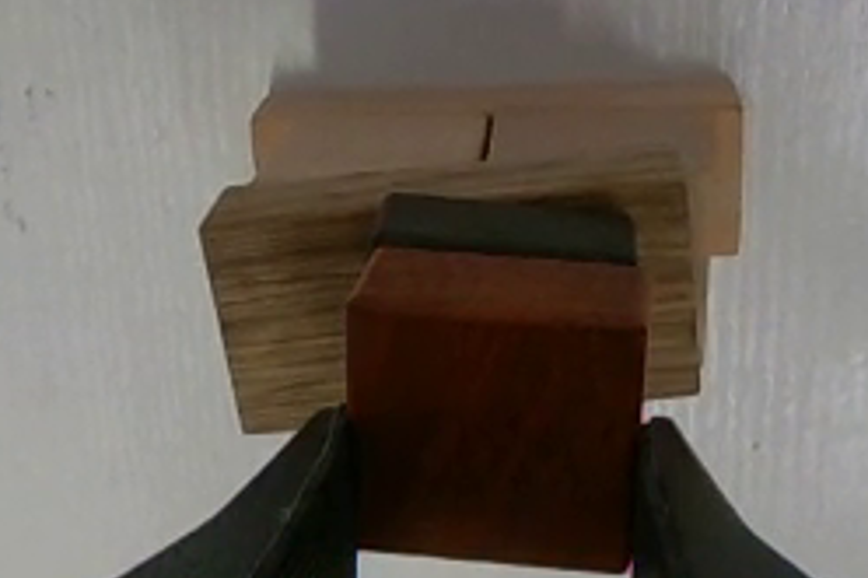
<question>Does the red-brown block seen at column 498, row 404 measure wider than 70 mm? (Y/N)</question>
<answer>N.</answer>
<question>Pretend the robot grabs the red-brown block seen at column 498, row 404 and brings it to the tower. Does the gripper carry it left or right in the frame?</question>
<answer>Left.</answer>
